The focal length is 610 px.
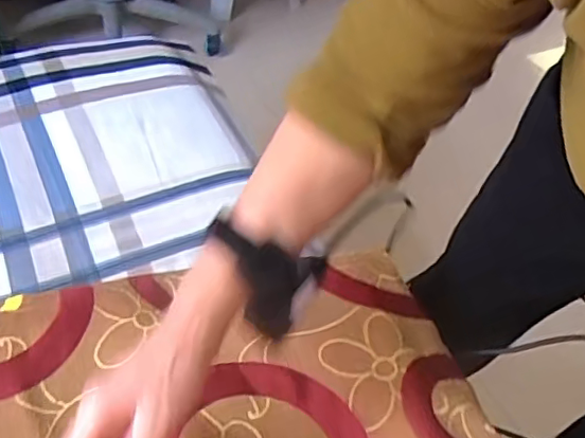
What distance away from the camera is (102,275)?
607mm

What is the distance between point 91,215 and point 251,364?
0.262 metres

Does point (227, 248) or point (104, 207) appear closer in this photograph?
point (227, 248)

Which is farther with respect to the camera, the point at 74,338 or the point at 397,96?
the point at 74,338

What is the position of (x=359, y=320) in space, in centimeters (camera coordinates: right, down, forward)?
(5.7, 8.7, 53.1)

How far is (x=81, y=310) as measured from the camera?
1.680 ft

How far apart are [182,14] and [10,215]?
1.219m

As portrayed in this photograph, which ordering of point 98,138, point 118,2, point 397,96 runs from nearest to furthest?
point 397,96
point 98,138
point 118,2

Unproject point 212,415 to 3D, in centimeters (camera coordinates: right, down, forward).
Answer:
(-6.6, 16.0, 49.9)

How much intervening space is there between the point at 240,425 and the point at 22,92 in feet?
1.716

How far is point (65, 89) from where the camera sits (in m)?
0.772

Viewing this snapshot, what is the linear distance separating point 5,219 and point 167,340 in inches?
14.29

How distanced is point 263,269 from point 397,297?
8.38 inches

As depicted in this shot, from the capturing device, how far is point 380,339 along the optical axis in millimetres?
516

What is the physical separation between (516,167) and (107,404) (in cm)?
43.8

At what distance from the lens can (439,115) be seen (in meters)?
0.361

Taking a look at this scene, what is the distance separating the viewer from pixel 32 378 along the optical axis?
48.0cm

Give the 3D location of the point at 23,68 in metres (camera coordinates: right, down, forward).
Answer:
(-0.364, -0.205, 0.803)

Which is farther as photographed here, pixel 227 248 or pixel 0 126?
pixel 0 126

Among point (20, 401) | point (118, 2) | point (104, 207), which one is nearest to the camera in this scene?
point (20, 401)

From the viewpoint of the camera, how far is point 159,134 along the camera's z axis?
2.468 feet

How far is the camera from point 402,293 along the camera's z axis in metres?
0.565

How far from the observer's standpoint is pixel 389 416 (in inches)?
18.69
